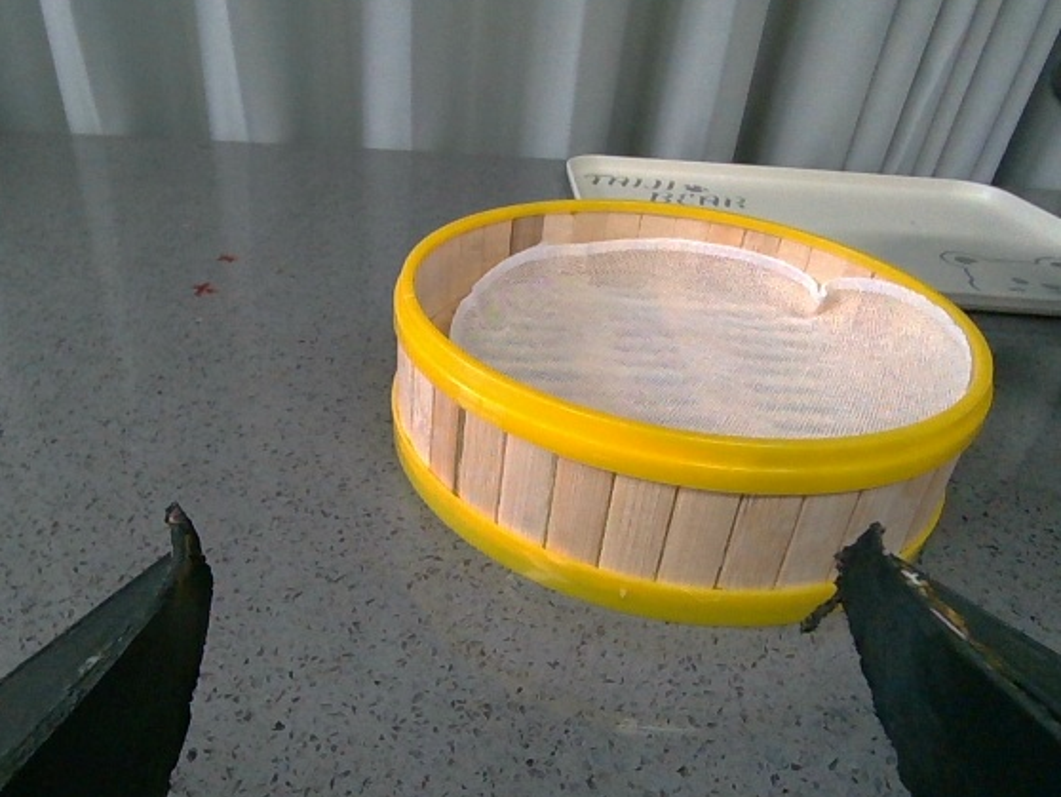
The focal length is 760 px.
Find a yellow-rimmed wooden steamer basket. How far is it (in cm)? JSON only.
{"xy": [715, 529], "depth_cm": 21.5}
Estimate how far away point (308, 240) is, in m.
0.505
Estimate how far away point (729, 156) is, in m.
0.719
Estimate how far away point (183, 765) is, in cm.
18.7
